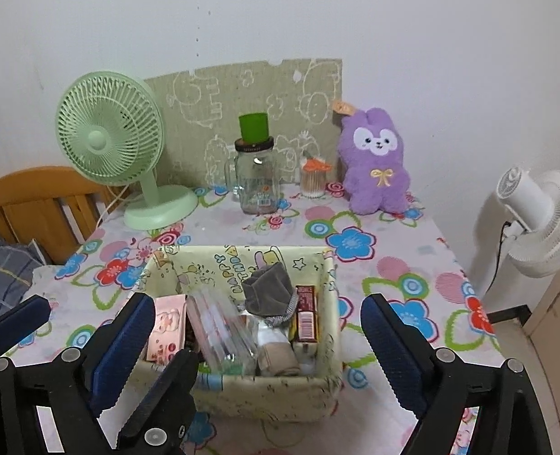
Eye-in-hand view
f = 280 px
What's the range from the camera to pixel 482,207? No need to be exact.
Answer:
26in from the camera.
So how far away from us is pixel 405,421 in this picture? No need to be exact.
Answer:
Somewhere near 8in.
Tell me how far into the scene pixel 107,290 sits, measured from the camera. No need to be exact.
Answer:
Looks like 15in.
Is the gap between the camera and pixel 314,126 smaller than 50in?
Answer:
Yes.
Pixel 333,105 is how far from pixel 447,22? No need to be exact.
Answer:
Close to 14in.
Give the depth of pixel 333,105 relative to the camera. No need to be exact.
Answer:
Approximately 21in.
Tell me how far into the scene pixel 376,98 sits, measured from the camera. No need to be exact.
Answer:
It's about 21in away.
